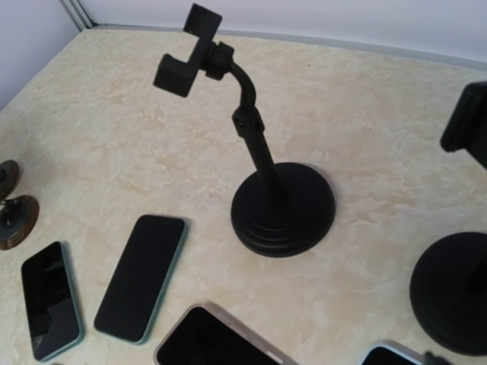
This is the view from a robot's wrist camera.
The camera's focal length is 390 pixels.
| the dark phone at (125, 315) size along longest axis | 14cm |
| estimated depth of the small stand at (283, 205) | 40cm |
